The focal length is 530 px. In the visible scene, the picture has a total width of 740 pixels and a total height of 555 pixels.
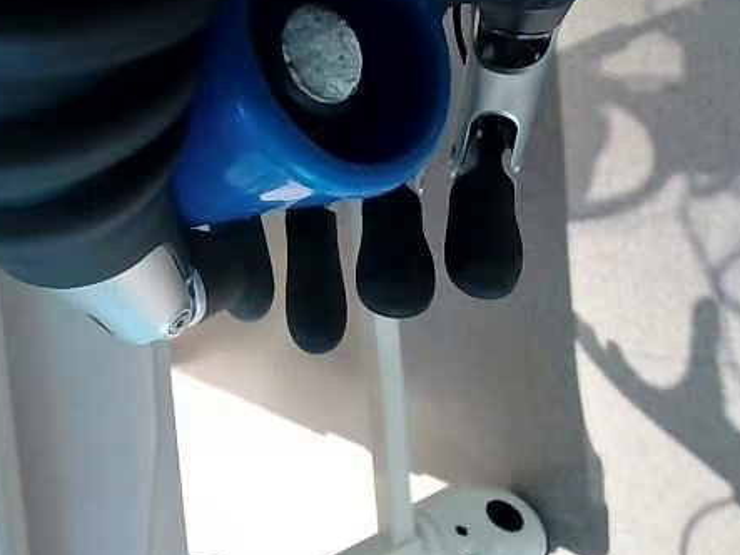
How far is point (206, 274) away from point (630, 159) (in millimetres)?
467

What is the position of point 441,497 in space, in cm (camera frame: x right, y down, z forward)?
(8.0, 24.7, 60.0)

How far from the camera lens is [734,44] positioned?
42.5 centimetres

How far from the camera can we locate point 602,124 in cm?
49.1

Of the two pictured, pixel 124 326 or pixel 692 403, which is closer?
pixel 124 326

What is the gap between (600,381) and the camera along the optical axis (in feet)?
1.68

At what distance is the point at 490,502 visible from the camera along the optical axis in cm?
58.5

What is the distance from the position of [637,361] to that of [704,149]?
185 millimetres

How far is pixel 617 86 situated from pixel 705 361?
24.4cm

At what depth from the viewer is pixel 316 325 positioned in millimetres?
123

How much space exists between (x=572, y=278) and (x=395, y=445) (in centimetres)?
23.2

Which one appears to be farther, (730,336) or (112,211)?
(730,336)

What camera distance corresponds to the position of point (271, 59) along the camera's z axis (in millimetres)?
71

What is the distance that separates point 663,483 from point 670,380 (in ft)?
0.31

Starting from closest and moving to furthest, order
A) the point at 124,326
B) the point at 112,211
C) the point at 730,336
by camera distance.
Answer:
the point at 112,211 → the point at 124,326 → the point at 730,336

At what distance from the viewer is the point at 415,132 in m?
0.08

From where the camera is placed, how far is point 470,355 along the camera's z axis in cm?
60.2

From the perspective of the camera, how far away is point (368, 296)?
12.6cm

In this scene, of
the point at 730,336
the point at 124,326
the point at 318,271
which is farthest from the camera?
the point at 730,336

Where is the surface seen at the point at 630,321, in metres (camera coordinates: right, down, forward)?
(0.230, 0.040, 0.490)

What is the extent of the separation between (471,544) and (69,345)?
49.3cm

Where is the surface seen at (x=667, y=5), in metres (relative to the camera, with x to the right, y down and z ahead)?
(0.240, -0.220, 0.451)

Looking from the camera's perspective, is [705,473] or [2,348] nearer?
[2,348]
